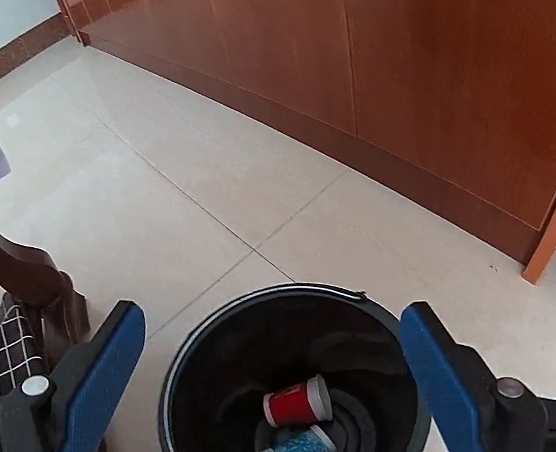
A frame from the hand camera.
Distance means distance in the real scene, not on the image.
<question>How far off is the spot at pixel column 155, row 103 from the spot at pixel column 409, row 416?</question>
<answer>1.156 m or so.</answer>
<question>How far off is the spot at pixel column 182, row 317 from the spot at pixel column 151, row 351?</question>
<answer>0.084 m or so.</answer>
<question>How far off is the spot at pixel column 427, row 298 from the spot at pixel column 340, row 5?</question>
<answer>0.485 m or so.</answer>
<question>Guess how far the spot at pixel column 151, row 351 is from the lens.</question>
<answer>0.623 m from the camera.</answer>
